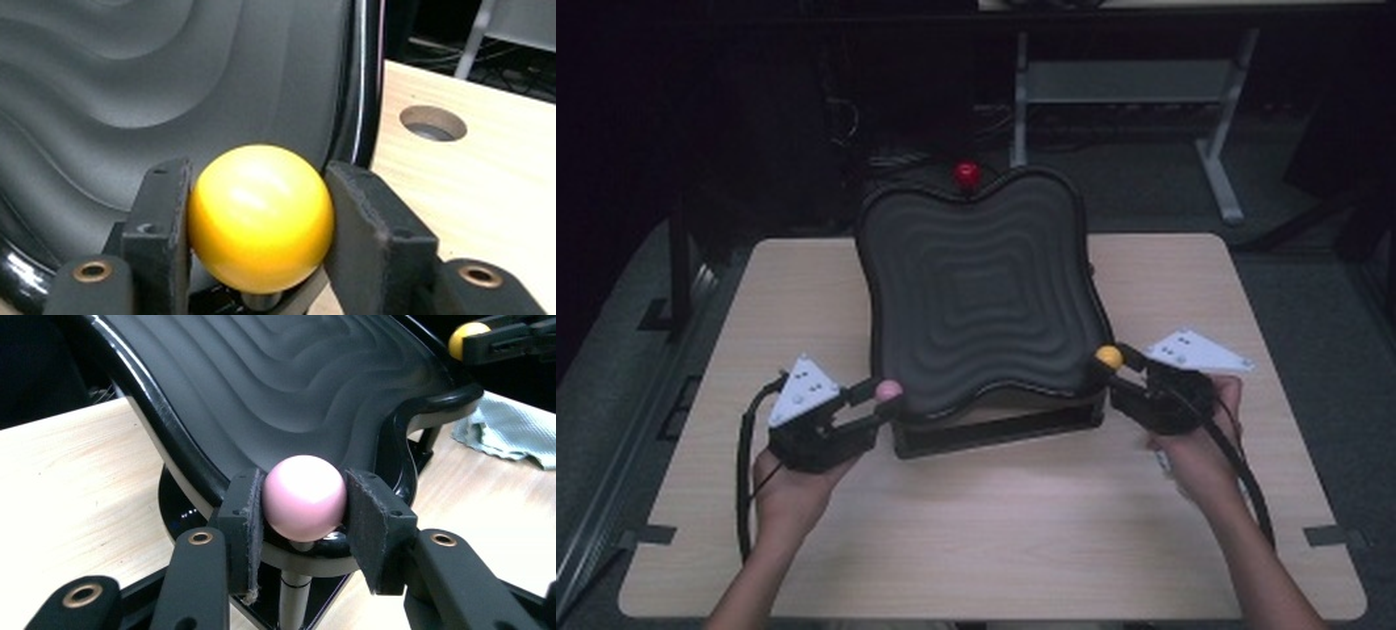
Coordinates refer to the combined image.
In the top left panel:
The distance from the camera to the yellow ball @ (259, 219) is 0.080 metres.
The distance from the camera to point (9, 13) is 0.182 metres.
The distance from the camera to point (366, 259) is 0.076 metres.
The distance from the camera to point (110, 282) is 0.059 metres.
